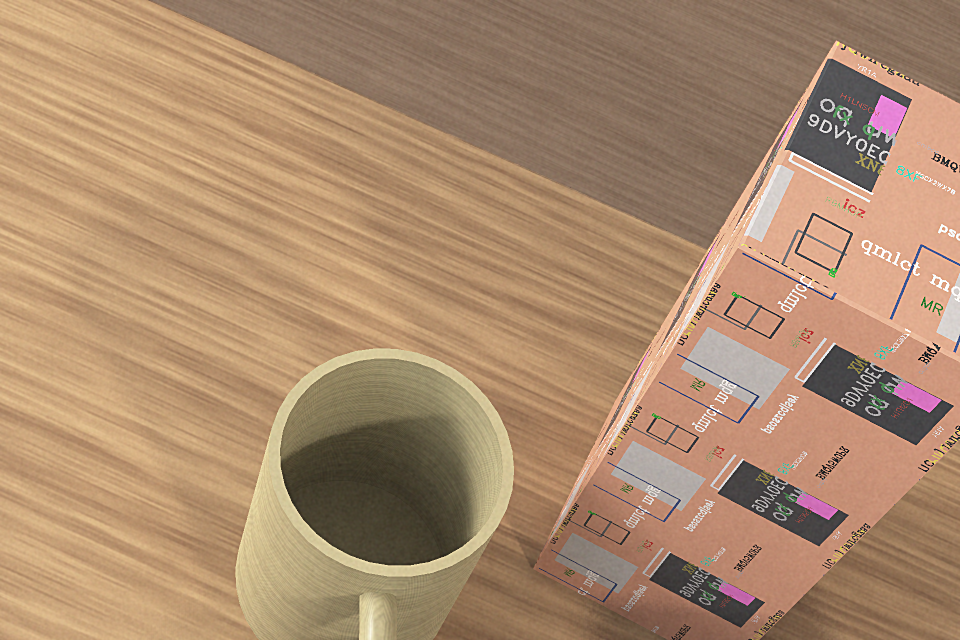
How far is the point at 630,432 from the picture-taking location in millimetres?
524

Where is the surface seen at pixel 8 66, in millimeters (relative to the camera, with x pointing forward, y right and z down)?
(660, -156, -84)

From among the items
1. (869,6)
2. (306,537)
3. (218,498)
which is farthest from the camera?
(869,6)

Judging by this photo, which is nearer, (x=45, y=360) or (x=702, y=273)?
(x=702, y=273)

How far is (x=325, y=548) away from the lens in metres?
0.510

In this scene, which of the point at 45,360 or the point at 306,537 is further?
the point at 45,360

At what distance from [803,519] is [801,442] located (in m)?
0.036

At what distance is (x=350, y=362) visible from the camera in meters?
0.536

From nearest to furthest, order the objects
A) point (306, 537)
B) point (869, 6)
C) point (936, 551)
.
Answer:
point (306, 537) → point (936, 551) → point (869, 6)

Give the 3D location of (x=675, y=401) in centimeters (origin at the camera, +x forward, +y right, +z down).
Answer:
(50.2, 4.9, 2.1)

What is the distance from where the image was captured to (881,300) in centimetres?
44.1

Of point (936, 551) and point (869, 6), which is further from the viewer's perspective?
point (869, 6)

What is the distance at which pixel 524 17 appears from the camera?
1.608 m

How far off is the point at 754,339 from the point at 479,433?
0.106 metres

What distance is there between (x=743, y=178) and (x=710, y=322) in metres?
1.126

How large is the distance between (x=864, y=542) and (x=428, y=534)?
144 millimetres

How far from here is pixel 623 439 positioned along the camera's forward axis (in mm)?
528

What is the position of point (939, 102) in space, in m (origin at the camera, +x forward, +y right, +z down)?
(0.471, 0.108, -0.051)

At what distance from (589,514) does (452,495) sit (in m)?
0.041

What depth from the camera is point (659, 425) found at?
515 millimetres

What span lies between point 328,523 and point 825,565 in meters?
0.155

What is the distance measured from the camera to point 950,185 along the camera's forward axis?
0.460 metres

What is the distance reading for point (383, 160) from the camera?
67.3cm
